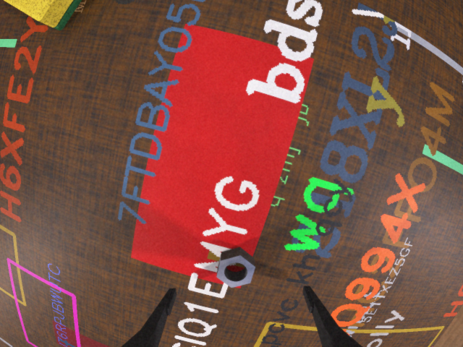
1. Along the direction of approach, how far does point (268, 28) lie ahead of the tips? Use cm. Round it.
Something like 1 cm.
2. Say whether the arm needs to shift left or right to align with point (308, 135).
Should be right.
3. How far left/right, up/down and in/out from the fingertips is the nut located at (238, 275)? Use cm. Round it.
Move 0 cm left, 1 cm up and 0 cm forward.
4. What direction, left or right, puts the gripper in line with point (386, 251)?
Going by the photo, right.
